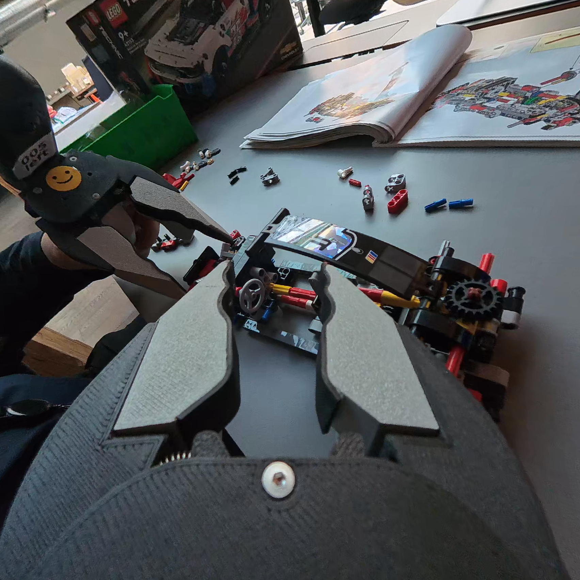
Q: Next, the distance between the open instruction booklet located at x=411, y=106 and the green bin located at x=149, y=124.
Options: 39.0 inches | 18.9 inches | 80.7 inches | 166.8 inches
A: 18.9 inches
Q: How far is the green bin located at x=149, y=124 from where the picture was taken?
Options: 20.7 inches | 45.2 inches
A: 20.7 inches
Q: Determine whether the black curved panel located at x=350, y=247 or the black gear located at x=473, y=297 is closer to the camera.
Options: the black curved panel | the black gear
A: the black gear
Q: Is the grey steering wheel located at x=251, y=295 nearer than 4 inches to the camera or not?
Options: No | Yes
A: No
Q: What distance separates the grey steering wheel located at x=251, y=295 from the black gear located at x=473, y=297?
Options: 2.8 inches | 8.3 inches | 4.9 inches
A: 4.9 inches
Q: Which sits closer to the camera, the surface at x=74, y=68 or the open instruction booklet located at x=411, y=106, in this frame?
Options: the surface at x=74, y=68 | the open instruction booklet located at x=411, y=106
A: the open instruction booklet located at x=411, y=106
